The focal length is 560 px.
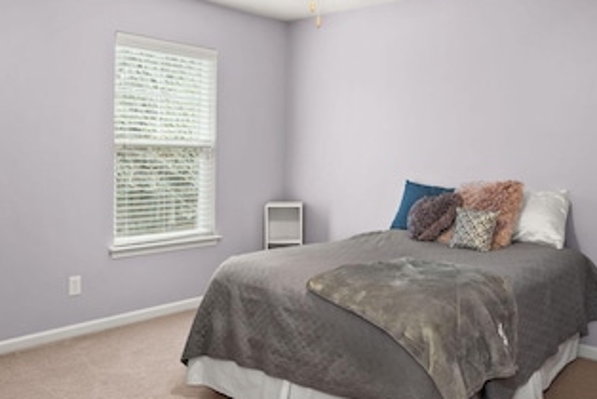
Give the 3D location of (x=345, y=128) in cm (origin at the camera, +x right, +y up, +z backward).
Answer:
(41, 63, -478)

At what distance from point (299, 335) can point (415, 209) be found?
155 cm

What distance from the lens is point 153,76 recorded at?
4.23 m

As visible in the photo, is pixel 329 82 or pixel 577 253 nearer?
pixel 577 253

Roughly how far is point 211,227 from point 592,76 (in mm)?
3043

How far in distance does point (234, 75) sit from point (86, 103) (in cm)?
133

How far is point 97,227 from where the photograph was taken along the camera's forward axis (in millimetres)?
4010

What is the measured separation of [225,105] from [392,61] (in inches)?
56.6

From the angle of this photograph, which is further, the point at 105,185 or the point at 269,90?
the point at 269,90

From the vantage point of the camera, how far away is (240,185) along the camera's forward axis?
4.91 meters

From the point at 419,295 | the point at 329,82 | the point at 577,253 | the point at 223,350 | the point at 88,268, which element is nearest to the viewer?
the point at 419,295

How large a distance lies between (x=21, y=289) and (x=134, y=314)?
2.72 ft

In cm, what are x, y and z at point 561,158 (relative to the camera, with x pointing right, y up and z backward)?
(172, 27, -358)

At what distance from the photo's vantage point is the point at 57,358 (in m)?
3.53

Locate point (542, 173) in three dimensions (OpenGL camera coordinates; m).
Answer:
(1.63, 0.18, -3.67)

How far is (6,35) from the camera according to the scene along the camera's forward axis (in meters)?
3.46

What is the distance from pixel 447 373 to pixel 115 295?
110 inches

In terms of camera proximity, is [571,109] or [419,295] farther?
[571,109]

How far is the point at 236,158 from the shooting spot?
15.9 ft

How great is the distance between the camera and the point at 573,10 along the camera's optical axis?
11.4 ft

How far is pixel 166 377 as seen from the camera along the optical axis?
323cm

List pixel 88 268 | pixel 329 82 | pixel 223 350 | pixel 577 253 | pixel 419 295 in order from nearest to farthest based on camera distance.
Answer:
pixel 419 295 < pixel 223 350 < pixel 577 253 < pixel 88 268 < pixel 329 82

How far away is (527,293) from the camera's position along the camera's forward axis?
2668 millimetres
